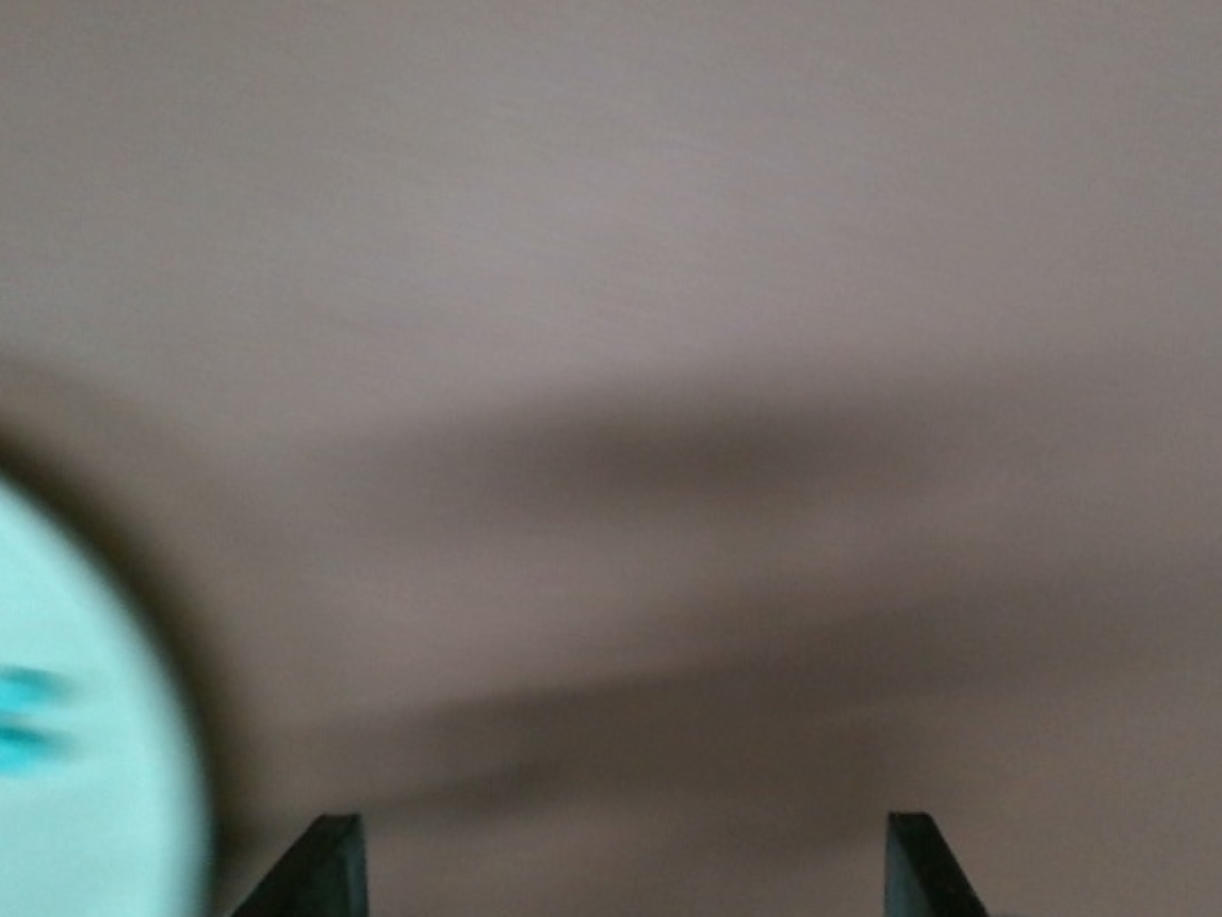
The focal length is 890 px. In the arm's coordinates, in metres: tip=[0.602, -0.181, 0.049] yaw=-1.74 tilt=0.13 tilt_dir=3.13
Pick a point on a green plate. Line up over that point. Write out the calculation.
Green plate: at (85, 694)
Spot straight below the gripper: (637, 697)
Offset right in the picture ≈ -0.131 m
Offset up in the picture ≈ 0.009 m
Picture right, in the arm's axes = (cos(yaw), sin(yaw)) = (cos(-1.74), sin(-1.74)) = (-0.168, -0.986)
Picture up, in the arm's axes = (-sin(yaw), cos(yaw)) = (0.986, -0.168)
Move = offset right · picture right + offset up · picture up = -0.131 · (-0.168, -0.986) + 0.009 · (0.986, -0.168) = (0.031, 0.128) m
New position = tip + move = (0.602, -0.181) + (0.031, 0.128) = (0.633, -0.053) m
Length of the move = √(0.031² + 0.128²) = 0.132 m
Lined up before moving (within 0.02 m)? 0.132 ≥ 0.02, so no
